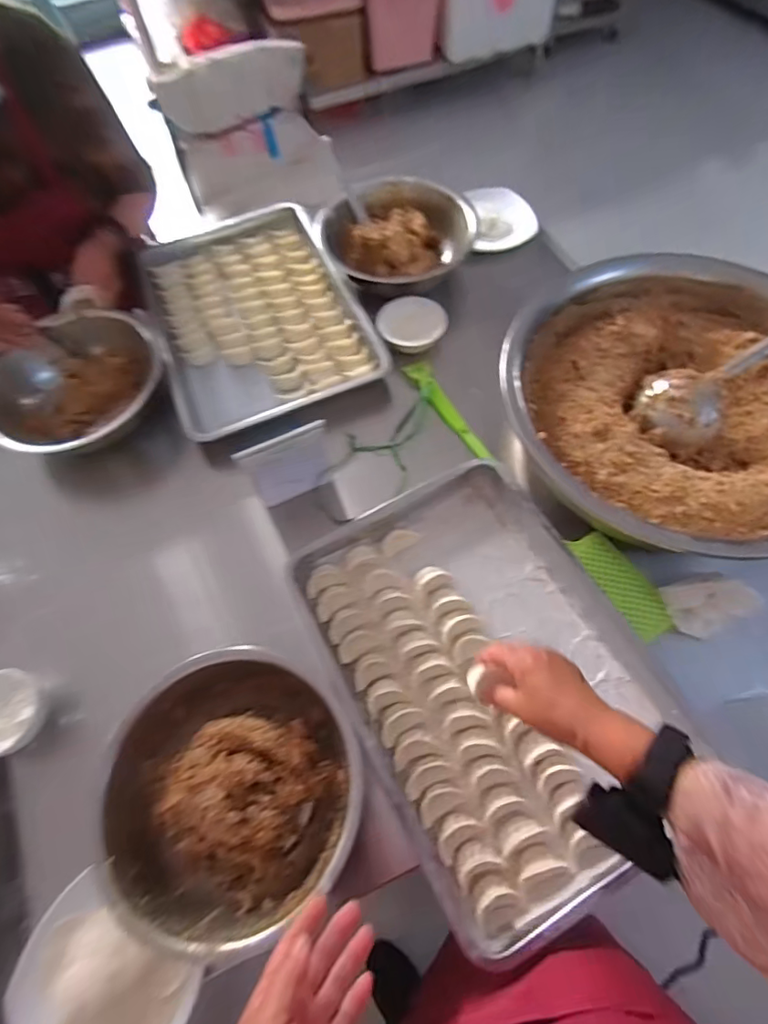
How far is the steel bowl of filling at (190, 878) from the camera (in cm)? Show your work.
Edges: (231, 647), (231, 956)
Actual span ≈ 34.7 cm
Span in pixels = 956 - 647 = 309 px
Focal length ≈ 510 px
Depth = focal length × actual span / span in pixels = 510 × 34.7 / 309 = 57.3 cm
